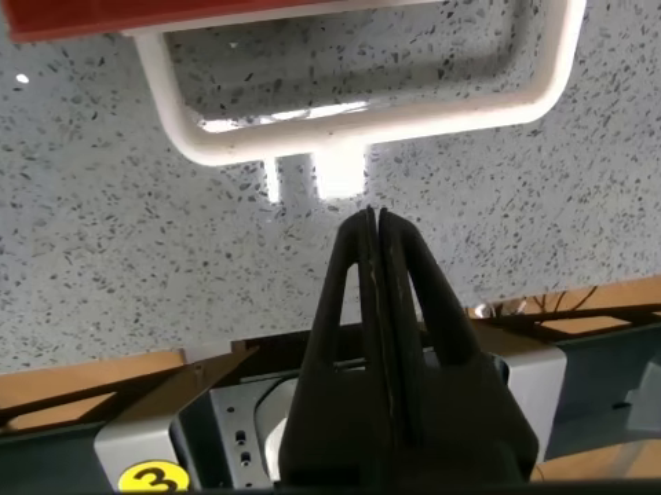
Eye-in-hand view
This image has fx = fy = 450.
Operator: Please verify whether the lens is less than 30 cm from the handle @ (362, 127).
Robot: yes
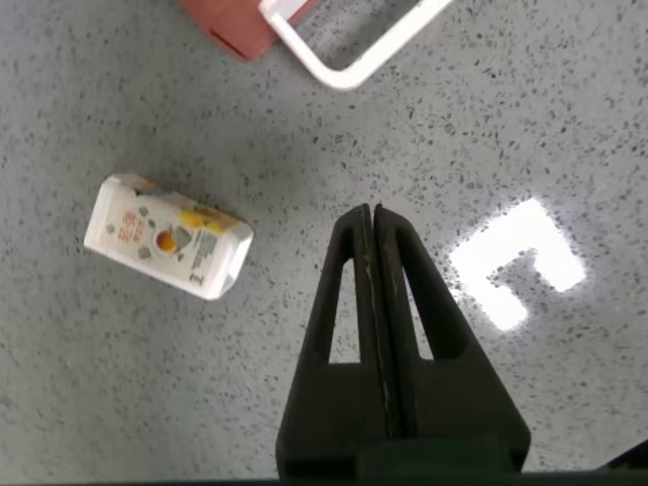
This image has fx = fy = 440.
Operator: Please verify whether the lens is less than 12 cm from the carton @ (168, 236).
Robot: no
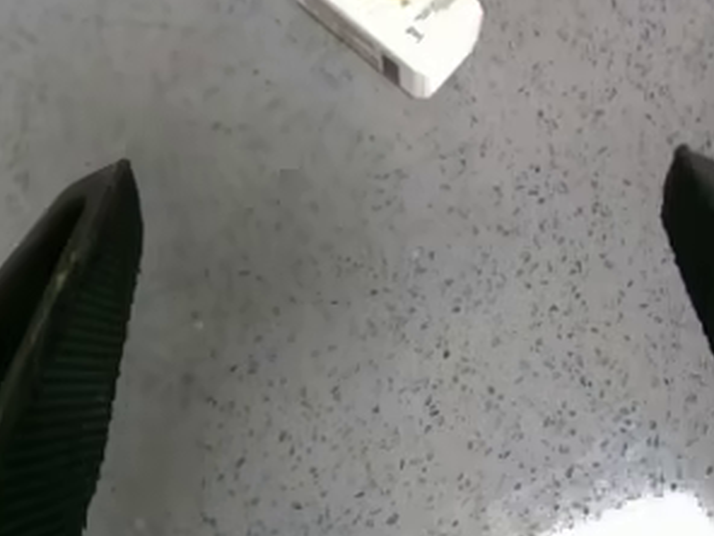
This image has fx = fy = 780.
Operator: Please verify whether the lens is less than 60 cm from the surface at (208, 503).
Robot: yes
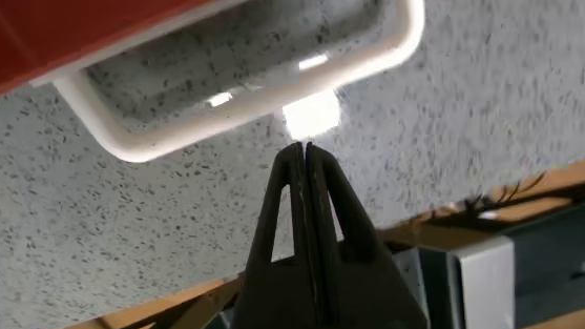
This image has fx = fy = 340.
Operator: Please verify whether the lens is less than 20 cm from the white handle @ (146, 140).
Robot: yes
